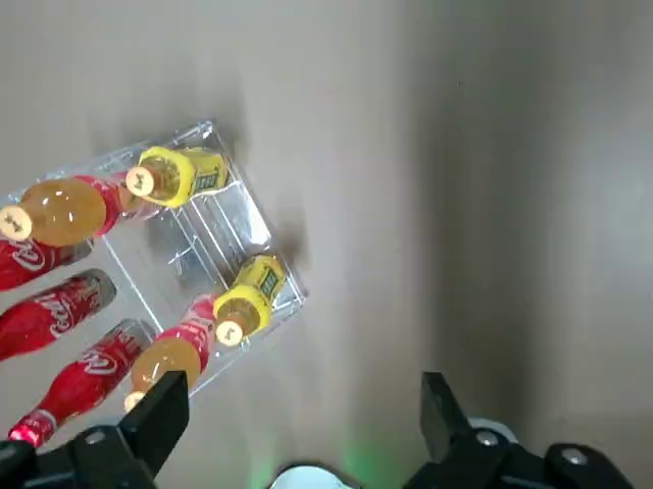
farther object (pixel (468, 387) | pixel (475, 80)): pixel (468, 387)
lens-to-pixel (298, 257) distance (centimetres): 63.2
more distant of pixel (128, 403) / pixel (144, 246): pixel (144, 246)
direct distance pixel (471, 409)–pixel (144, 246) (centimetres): 62.1
